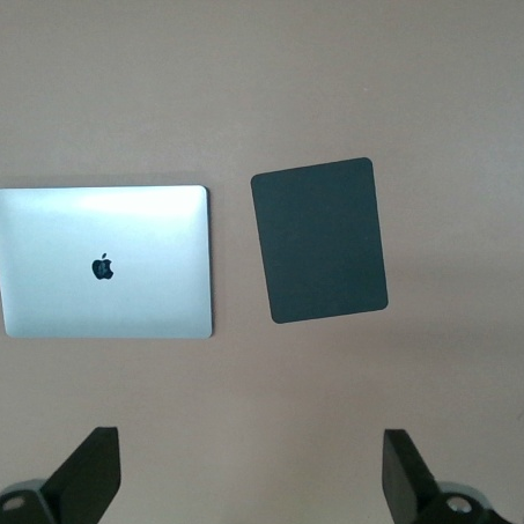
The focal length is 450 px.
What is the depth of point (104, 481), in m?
0.140
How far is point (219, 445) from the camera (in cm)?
66.7
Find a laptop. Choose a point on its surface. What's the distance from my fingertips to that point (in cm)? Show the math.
Where the fingertips would meet: at (250, 452), depth ~ 16.4 cm
Laptop: at (98, 260), depth ~ 62.1 cm
Forward = object depth - fingertip depth = 62.1 - 16.4 = 45.7 cm
Right of the fingertips ~ -24.0 cm
Down from the fingertips ~ -9.2 cm
Straight-line distance = sqrt(forward**2 + right**2 + down**2) = sqrt(45.7**2 + (-24.0)**2 + (-9.2)**2) = 52.4 cm
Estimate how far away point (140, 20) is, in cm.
57.6
